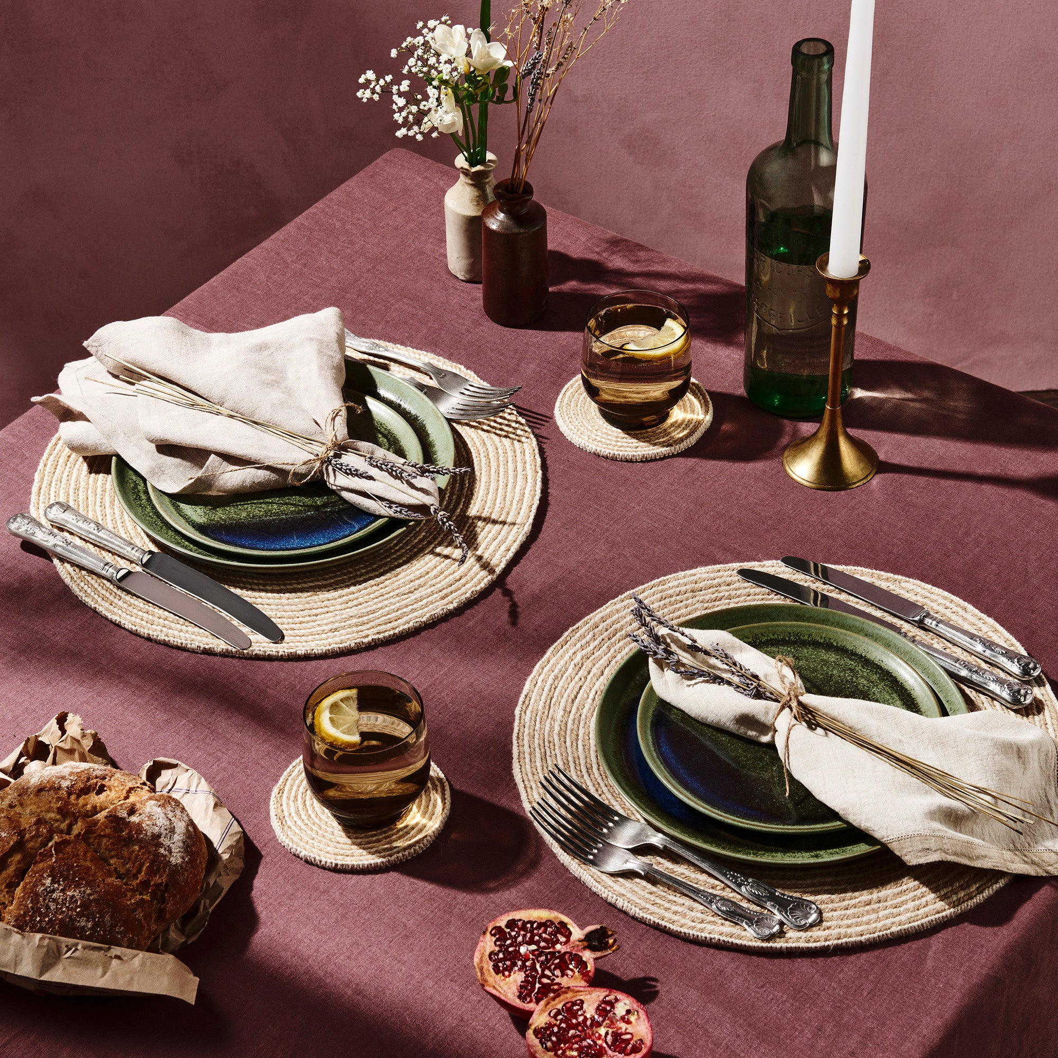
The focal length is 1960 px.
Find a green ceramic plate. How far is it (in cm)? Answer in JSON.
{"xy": [712, 828], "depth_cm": 127.0}
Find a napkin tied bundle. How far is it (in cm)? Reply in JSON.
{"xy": [240, 387], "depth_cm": 154.8}
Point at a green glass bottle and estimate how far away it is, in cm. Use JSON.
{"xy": [794, 251], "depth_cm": 151.7}
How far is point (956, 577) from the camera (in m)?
1.445
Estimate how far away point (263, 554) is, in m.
1.454
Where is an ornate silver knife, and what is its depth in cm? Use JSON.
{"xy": [941, 658], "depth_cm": 135.8}
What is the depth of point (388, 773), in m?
1.246
